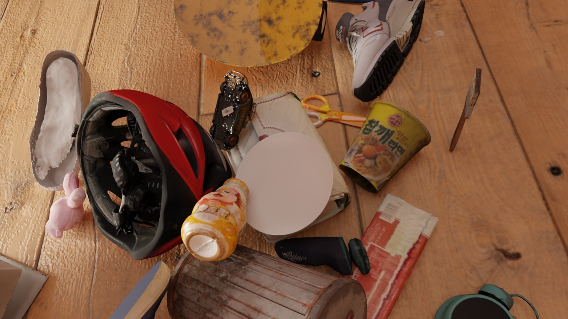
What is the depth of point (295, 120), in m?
0.549
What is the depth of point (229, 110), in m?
0.545
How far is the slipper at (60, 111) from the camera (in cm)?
71.0
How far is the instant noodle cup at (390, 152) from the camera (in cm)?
58.7
